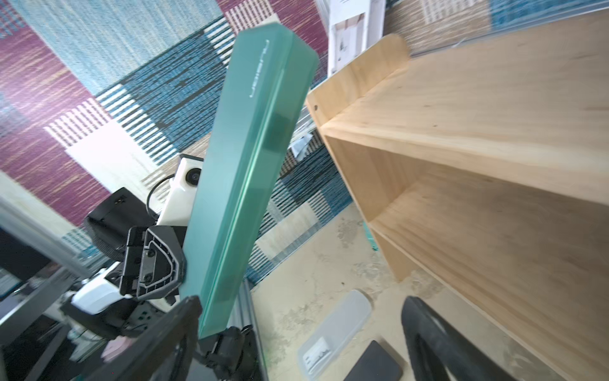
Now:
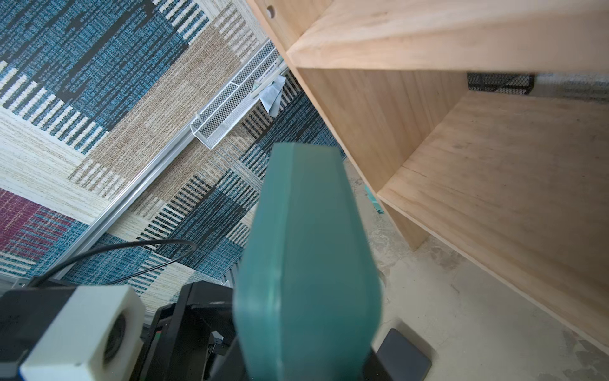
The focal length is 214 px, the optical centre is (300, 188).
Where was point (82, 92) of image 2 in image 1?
[171, 124]
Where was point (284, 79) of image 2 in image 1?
[310, 136]
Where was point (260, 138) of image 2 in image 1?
[285, 175]
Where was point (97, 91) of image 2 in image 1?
[180, 125]
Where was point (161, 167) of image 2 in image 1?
hidden
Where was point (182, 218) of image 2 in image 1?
hidden
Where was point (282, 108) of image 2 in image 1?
[305, 155]
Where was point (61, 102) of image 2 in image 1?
[156, 128]
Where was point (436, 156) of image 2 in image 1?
[410, 202]
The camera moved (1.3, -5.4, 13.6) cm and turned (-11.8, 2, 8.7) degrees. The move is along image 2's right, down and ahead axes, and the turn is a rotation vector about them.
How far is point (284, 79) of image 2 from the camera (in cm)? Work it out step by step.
In image 1: (310, 136)
Lens distortion: small, but non-square pixels can throw off triangulation
Depth by eye ≈ 48.6 cm
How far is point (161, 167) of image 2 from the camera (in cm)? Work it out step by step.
In image 1: hidden, so can't triangulate
Depth by eye ≈ 52.7 cm
